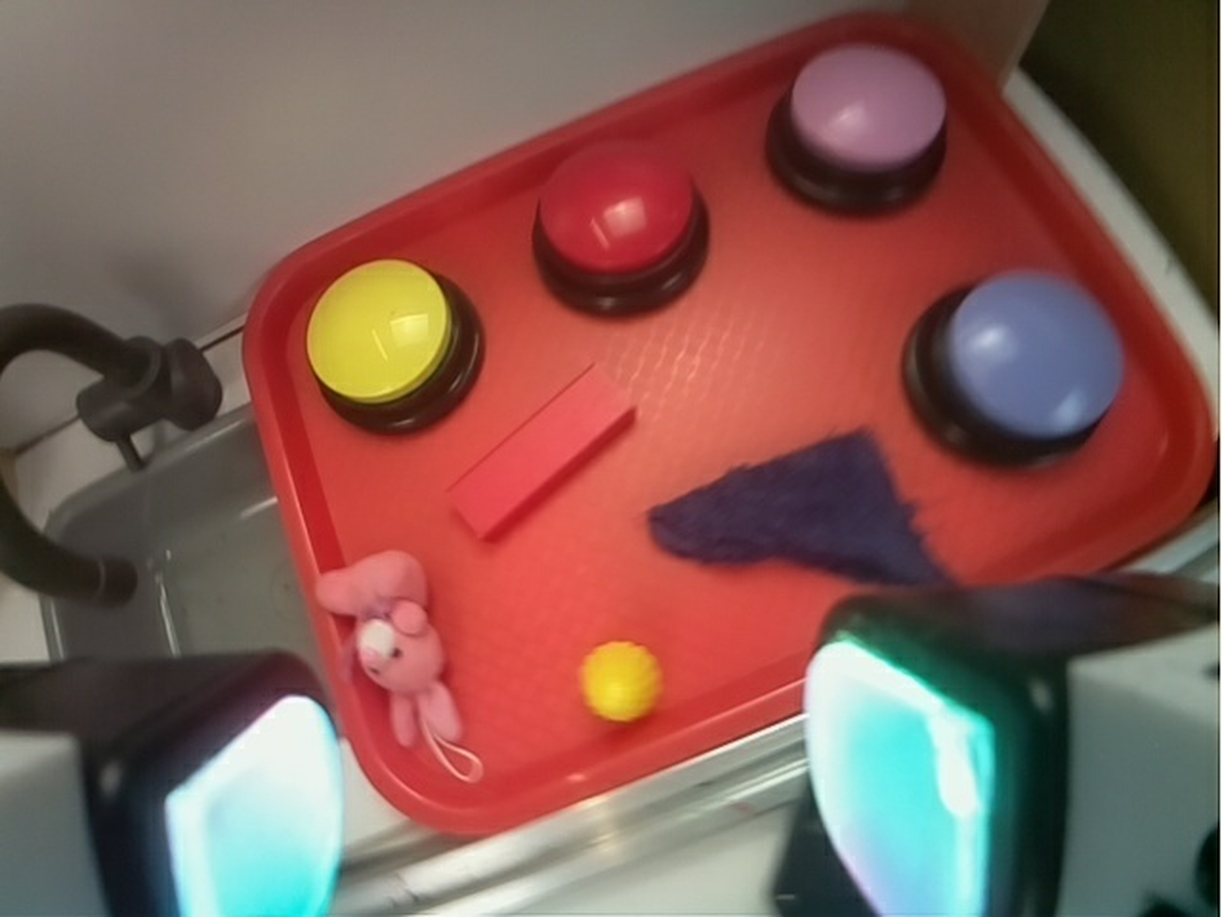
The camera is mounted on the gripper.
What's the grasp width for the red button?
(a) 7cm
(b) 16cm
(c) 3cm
a
